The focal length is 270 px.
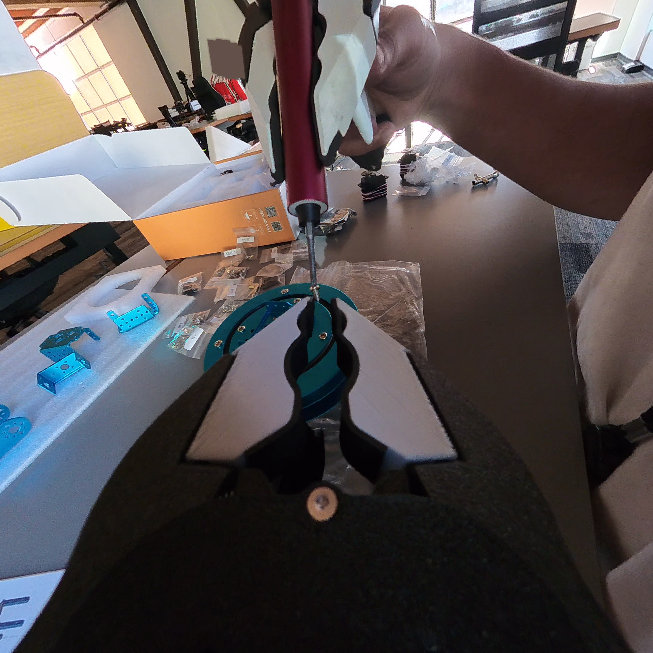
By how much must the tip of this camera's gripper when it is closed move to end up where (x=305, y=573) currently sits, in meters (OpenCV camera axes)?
(-0.003, 0.053, -0.110)

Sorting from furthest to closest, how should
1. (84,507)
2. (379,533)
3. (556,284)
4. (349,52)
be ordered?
(556,284) > (84,507) > (349,52) > (379,533)

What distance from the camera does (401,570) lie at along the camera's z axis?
0.043 meters

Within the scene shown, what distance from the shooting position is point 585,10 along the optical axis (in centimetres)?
346.2

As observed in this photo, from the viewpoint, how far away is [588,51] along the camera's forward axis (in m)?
3.529

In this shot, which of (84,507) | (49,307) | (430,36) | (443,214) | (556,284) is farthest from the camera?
(49,307)

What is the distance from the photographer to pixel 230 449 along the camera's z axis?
0.065 metres

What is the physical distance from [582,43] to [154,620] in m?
2.707

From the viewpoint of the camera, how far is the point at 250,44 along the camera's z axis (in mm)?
158

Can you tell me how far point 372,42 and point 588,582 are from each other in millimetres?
283

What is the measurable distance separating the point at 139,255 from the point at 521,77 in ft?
2.247

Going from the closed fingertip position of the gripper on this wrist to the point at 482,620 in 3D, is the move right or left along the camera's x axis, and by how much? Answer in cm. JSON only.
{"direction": "right", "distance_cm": 2.2}

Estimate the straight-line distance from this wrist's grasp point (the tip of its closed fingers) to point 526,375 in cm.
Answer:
17.9

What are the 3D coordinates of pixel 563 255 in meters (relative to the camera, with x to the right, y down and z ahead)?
(1.171, -0.351, 1.356)

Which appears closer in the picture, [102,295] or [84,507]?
[84,507]

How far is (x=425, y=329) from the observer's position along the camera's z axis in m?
0.272

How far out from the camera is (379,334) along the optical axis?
10.5 cm

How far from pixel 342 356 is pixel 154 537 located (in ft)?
0.247

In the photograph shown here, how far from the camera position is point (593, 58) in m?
3.792

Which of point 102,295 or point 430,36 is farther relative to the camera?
point 102,295

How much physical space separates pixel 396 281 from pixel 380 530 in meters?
0.305

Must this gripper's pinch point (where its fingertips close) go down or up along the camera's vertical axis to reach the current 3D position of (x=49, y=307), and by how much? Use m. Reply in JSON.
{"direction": "up", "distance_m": 0.146}

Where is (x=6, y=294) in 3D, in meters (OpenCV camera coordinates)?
(-1.030, -0.103, 0.882)

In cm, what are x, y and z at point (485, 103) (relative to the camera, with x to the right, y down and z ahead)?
(13.4, -18.8, 23.1)

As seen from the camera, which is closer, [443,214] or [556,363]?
[556,363]

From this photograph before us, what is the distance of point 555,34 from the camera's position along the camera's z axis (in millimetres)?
1392

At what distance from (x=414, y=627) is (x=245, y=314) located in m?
0.215
